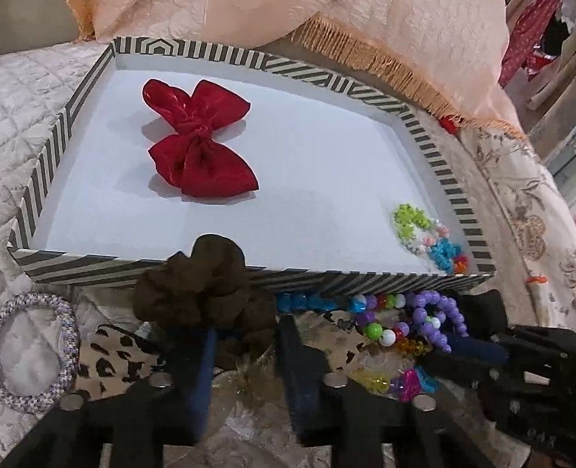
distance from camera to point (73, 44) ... 241mm.
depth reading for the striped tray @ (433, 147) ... 294mm.
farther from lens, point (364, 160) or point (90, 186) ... Point (364, 160).
